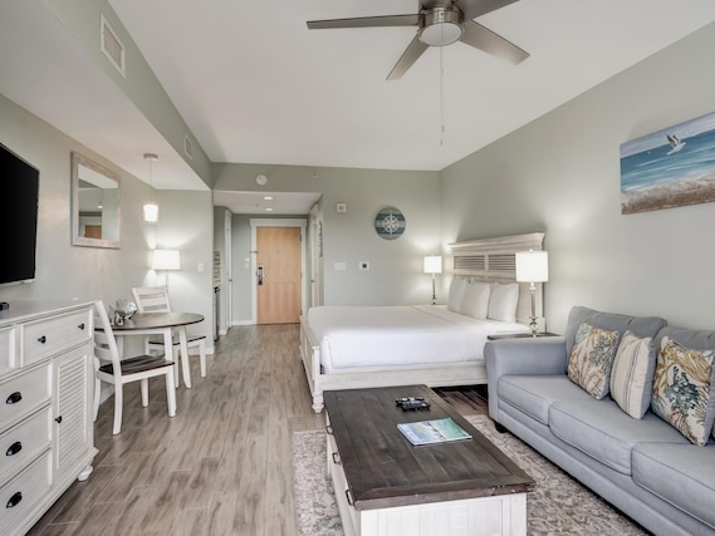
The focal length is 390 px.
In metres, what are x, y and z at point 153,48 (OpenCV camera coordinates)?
(-1.24, -1.34, 2.39)

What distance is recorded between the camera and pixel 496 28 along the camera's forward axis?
2.25m

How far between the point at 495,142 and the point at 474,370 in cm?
250

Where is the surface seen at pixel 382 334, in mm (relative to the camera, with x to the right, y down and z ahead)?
(211, 557, 3280)

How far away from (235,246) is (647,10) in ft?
22.3

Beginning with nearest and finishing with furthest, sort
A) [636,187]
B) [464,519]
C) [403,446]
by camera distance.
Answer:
1. [464,519]
2. [403,446]
3. [636,187]

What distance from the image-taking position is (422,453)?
162cm

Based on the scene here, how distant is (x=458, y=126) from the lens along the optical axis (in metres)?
3.88

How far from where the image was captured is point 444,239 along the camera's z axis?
18.6 ft

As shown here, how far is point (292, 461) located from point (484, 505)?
134cm

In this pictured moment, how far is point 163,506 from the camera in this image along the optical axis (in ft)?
6.48

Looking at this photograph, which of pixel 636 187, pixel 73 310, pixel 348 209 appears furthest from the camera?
pixel 348 209

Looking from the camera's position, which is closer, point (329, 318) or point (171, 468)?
point (171, 468)

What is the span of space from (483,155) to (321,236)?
243 centimetres

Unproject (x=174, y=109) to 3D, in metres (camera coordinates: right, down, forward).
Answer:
(-1.53, -1.32, 3.28)

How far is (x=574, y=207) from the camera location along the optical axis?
3.20 m

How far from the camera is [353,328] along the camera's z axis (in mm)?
3334

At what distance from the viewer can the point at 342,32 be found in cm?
226

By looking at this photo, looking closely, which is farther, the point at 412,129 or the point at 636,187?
the point at 412,129

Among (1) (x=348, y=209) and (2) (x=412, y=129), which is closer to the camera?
(2) (x=412, y=129)

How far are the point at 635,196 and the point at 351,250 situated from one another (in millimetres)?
3473

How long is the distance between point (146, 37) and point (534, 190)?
327 centimetres

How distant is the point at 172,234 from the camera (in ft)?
16.4
